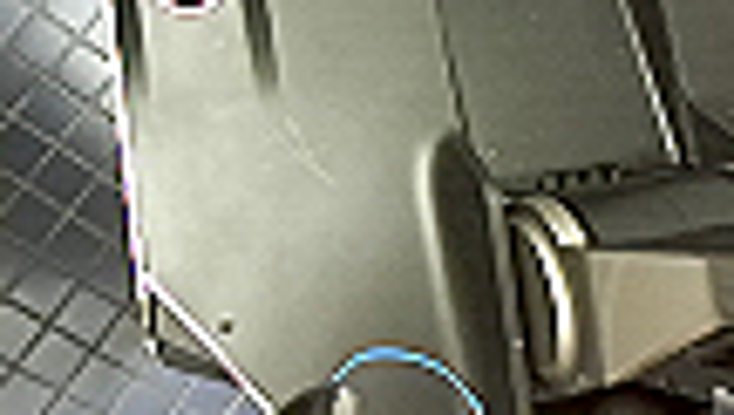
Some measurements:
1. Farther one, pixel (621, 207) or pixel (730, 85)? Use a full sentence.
Between pixel (621, 207) and pixel (730, 85), the greater distance from the camera belongs to pixel (730, 85).
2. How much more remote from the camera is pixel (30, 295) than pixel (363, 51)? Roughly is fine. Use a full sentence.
Along the optical axis, pixel (30, 295) lies beyond pixel (363, 51) by 9 in.
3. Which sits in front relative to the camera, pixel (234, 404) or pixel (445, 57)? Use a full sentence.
Of pixel (234, 404) and pixel (445, 57), nearest the camera position is pixel (445, 57).
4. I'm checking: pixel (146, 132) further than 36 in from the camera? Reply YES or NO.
NO
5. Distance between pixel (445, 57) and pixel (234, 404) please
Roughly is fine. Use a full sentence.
A string stretched from pixel (445, 57) to pixel (234, 404) would measure 19 in.
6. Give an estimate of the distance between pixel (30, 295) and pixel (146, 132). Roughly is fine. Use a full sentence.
Taking depth into account, pixel (30, 295) and pixel (146, 132) are 14 in apart.
